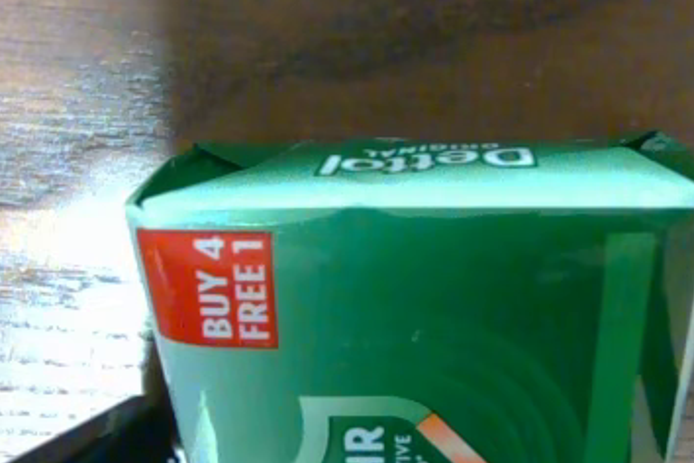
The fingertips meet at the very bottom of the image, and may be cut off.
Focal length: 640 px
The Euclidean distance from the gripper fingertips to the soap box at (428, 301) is 4.7 cm.
